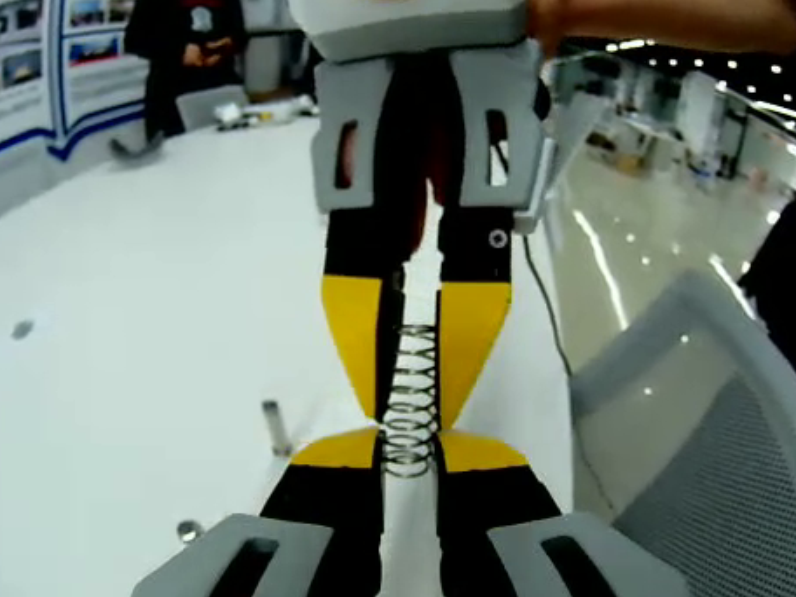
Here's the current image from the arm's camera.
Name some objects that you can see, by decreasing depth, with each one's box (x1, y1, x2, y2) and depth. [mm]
small metal cylinder: [262, 400, 293, 457], 229 mm
small metal nut: [176, 520, 204, 545], 127 mm

